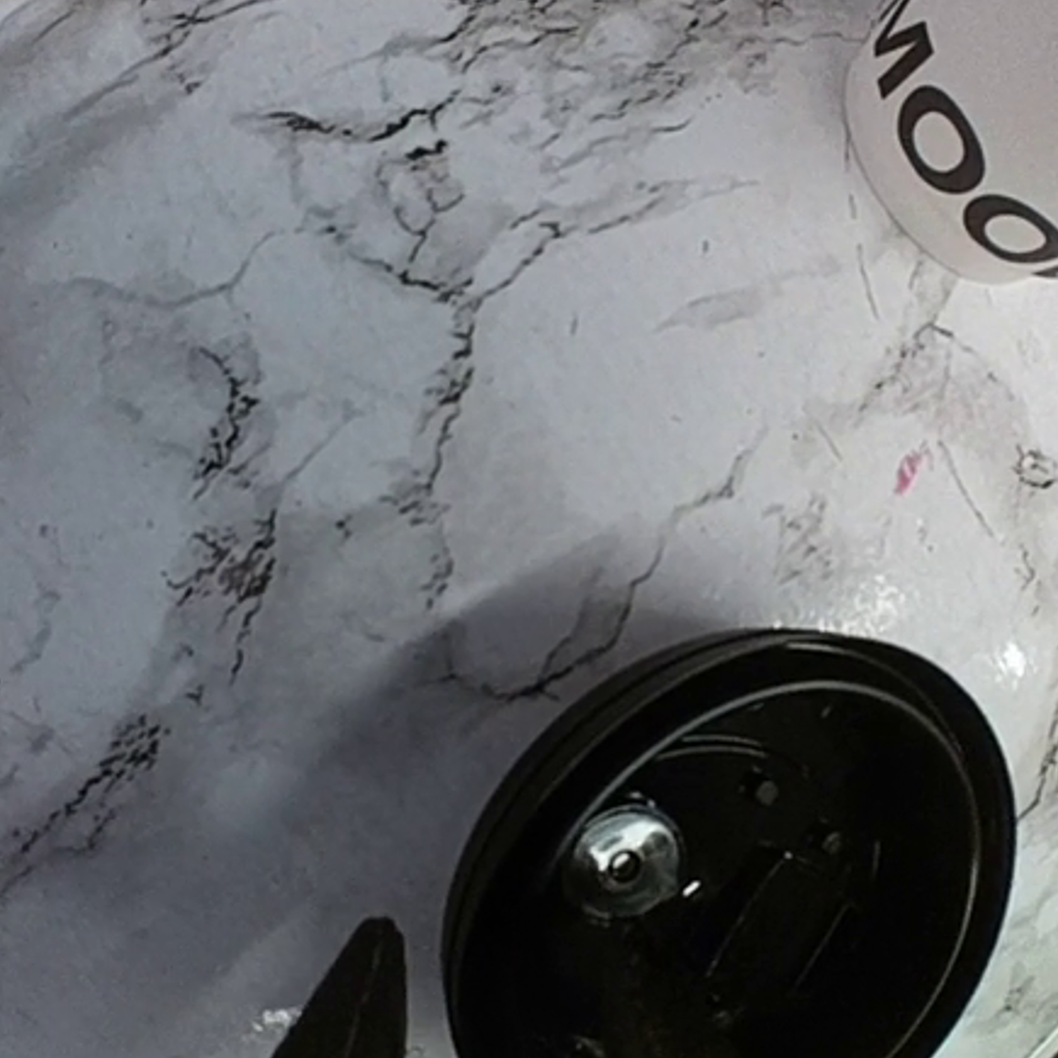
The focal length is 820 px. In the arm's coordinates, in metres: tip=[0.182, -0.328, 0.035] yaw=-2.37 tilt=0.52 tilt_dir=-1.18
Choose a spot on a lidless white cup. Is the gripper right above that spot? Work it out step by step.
Lidless white cup: at (1056, 81)
Going straight down, the gripper lands at: (504, 951)
Offset right in the image ≈ 0.076 m
Offset up in the image ≈ 0.113 m
Image right, in the arm's axes = (cos(yaw), sin(yaw)) = (cos(-2.37), sin(-2.37)) = (-0.717, -0.697)
Image up, in the arm's axes = (-sin(yaw), cos(yaw)) = (0.697, -0.717)
Move = offset right · image right + offset up · image up = 0.076 · (-0.717, -0.697) + 0.113 · (0.697, -0.717) = (0.024, -0.134) m
Target = tip + move = (0.182, -0.328) + (0.024, -0.134) = (0.206, -0.462) m
Distance to move = √(0.024² + (-0.134)²) = 0.136 m
Lined up (within 0.02 m)? 0.136 ≥ 0.02, so no
